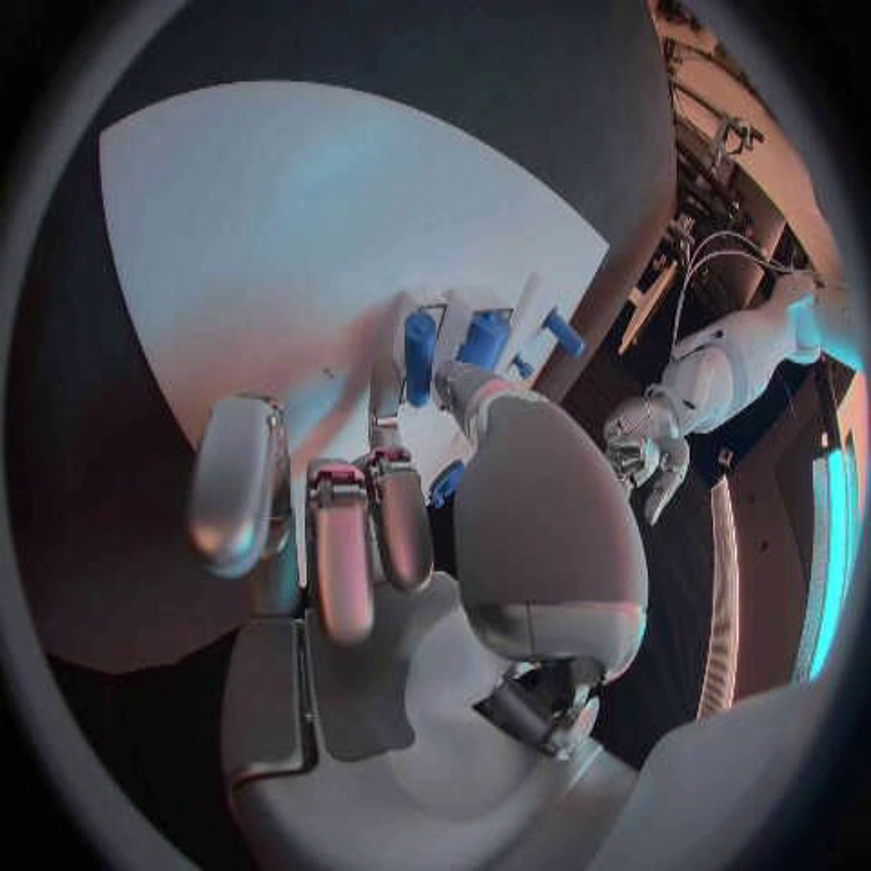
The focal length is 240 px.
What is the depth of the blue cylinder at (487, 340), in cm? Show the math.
Physical size ≈ 2.1 cm
Edge pixels: (468, 333), (502, 346)
Apparent size = √((502 − 468)² + (346 − 333)²) = 36 px
Depth = focal length × physical size ÷ apparent size = 240 × 2.1 ÷ 36 = 14.0 cm
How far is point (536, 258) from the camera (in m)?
0.16
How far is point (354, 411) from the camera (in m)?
0.15
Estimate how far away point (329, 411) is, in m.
0.14
